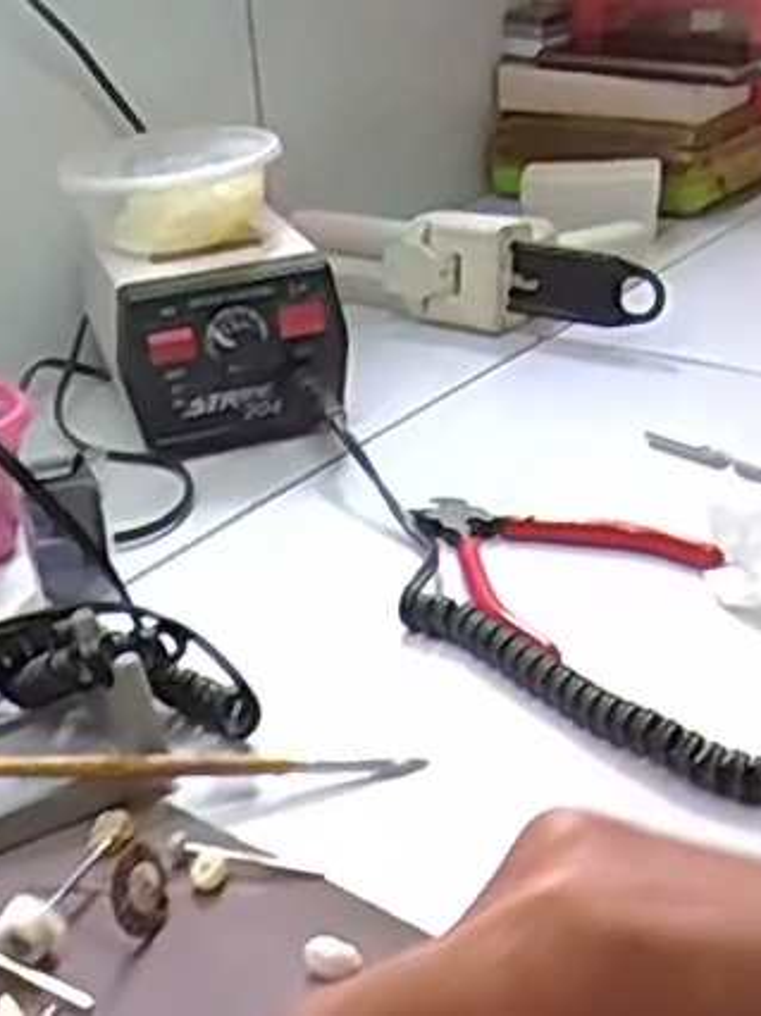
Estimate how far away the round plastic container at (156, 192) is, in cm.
71.8
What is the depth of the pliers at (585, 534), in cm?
54.9
